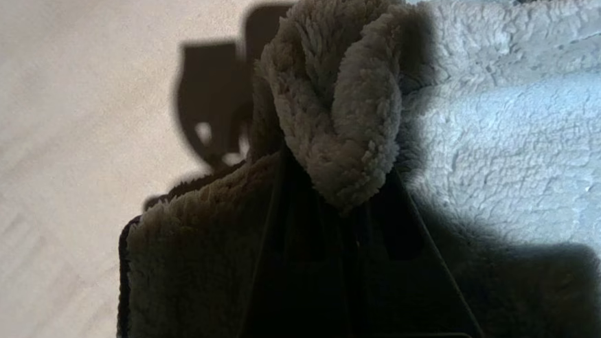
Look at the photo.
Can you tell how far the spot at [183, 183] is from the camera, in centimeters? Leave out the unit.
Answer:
15.7
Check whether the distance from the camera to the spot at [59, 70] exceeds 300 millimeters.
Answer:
no
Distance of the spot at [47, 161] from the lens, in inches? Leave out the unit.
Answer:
6.2
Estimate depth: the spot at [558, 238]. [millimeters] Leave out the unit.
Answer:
137
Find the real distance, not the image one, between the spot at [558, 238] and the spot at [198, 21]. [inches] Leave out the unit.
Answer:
5.3
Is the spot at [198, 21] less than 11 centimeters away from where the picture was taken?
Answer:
no
